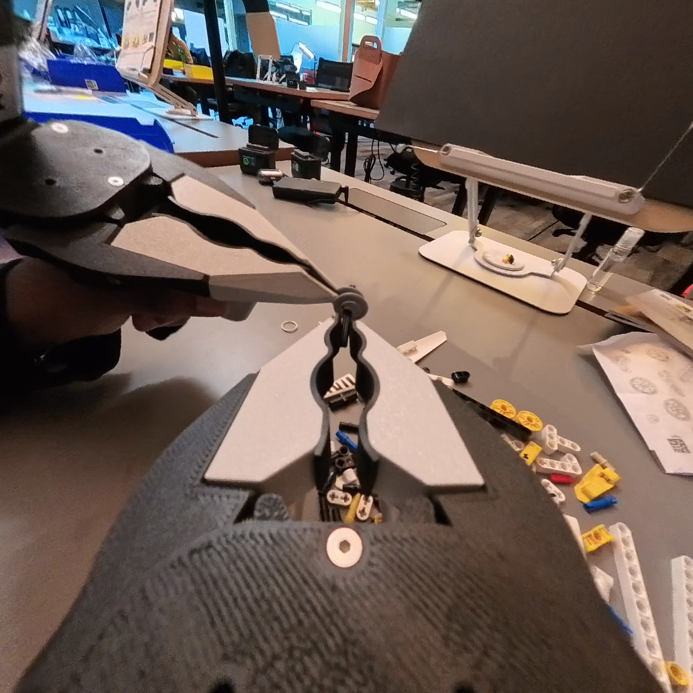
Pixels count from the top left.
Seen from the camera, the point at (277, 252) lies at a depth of 0.155 m.
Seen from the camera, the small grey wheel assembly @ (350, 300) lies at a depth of 0.147 m.
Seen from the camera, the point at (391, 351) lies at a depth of 0.108 m.
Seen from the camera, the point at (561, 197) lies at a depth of 0.301 m.
